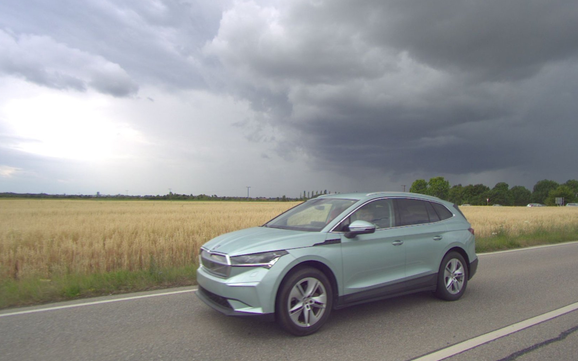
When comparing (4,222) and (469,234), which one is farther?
(4,222)

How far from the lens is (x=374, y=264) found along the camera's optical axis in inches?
177

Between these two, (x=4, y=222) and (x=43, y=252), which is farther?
(x=4, y=222)

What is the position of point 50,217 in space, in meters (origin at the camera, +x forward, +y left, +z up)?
(10.38, 7.13, -1.07)

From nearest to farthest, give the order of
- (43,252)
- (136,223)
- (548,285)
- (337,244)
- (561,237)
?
(337,244)
(548,285)
(43,252)
(136,223)
(561,237)

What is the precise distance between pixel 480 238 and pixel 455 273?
919 millimetres

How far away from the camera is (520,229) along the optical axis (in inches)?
556

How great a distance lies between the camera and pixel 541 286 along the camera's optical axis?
19.7 feet

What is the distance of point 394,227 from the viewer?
477cm

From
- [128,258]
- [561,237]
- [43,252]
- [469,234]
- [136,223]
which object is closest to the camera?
[469,234]

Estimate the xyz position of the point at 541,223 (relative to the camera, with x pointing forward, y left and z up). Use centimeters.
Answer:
(1674, -1213, -199)

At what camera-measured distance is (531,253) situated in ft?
33.4

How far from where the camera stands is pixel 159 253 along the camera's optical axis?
24.4 ft

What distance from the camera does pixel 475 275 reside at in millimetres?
5702

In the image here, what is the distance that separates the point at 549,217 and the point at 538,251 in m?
9.96

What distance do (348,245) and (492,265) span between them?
322 centimetres

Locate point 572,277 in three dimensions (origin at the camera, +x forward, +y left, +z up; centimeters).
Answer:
(688, -565, -185)

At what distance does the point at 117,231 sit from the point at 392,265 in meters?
6.64

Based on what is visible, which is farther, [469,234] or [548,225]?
[548,225]

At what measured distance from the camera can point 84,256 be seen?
23.2ft

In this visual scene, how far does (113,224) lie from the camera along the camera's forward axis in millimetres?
8504

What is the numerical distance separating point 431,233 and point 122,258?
20.0ft

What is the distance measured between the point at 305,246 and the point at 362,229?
834mm
